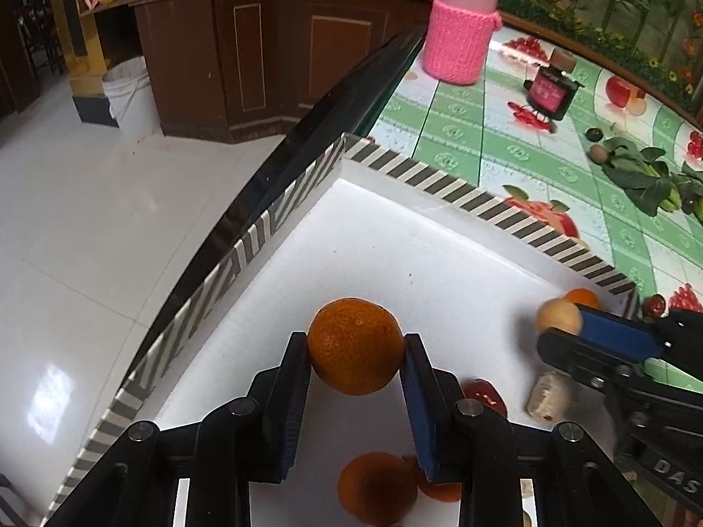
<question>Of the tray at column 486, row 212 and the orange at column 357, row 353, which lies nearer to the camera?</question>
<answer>the orange</answer>
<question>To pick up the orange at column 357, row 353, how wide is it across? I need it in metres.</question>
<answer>0.031 metres</answer>
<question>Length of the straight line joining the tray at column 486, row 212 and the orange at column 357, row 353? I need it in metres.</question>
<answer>0.138 metres</answer>
